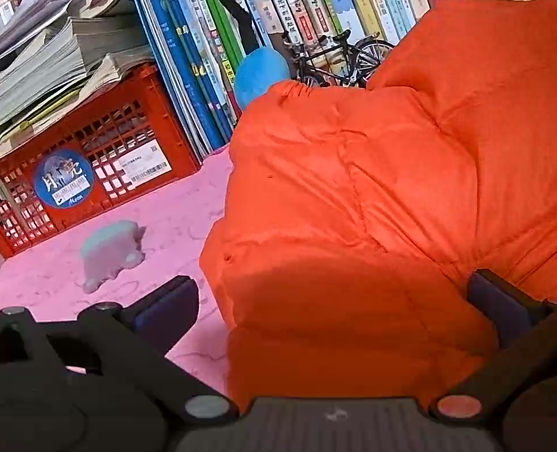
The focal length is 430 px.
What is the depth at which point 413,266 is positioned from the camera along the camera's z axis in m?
0.140

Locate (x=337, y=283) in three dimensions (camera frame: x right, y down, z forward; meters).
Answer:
(0.019, 0.019, 0.139)

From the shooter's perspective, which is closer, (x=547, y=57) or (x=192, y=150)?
(x=547, y=57)

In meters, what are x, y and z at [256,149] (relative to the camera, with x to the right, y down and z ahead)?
(-0.009, -0.030, 0.172)

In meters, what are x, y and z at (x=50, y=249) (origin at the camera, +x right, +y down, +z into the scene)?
(-0.290, 0.037, 0.491)

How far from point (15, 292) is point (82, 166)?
0.181 m

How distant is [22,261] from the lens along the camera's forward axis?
1.677ft

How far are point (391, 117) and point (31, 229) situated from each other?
0.557 meters

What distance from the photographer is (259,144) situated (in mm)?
173

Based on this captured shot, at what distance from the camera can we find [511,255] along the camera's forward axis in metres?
0.133

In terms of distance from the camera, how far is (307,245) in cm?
14.6

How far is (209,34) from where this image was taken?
17.75 inches

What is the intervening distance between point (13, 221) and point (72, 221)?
106 millimetres

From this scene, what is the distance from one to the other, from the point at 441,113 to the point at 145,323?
0.129 meters

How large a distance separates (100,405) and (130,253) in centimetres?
30.5

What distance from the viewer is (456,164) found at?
14.3 centimetres

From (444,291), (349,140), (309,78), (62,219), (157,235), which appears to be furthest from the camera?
(62,219)

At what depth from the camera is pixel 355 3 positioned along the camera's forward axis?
0.472 meters

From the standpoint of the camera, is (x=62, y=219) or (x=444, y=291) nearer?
(x=444, y=291)

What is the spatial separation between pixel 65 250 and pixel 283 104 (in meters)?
0.382

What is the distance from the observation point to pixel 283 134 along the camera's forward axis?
171 millimetres

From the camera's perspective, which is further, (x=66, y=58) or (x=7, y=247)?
(x=7, y=247)

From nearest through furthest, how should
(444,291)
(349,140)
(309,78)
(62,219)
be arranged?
(444,291) < (349,140) < (309,78) < (62,219)
